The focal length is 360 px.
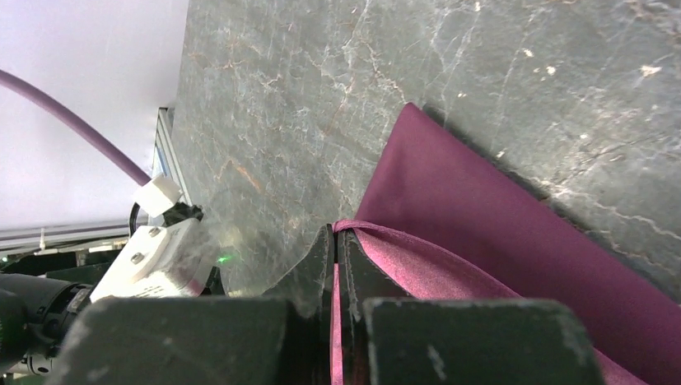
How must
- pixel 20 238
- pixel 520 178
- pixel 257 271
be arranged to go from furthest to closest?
pixel 20 238 → pixel 257 271 → pixel 520 178

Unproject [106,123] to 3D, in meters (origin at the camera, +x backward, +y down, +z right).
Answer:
(-0.578, -0.112, -0.382)

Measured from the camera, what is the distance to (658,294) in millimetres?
98

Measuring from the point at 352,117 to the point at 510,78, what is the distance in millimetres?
92

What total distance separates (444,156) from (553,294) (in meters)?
0.07

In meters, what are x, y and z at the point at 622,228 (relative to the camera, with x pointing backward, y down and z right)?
(-0.106, 0.011, 0.085)

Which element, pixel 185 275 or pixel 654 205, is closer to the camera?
pixel 654 205

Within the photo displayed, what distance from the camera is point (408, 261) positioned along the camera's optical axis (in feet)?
0.51

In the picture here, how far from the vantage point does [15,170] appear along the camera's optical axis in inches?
22.03

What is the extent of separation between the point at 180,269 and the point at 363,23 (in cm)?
16.0

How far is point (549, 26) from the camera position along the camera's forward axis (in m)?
0.12

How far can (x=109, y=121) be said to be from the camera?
0.58 m

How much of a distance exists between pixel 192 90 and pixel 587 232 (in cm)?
45.1

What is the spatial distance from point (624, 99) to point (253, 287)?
0.31m

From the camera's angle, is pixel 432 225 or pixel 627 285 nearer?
pixel 627 285

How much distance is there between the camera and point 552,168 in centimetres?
12.0

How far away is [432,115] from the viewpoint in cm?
15.9

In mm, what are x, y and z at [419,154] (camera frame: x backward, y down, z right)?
(-160, -17, 35)

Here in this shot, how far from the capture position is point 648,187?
0.10 m

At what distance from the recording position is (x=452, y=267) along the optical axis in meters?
0.15

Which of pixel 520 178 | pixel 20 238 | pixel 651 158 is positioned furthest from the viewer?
pixel 20 238

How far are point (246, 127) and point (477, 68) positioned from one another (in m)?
0.23

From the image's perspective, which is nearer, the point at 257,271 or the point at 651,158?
the point at 651,158
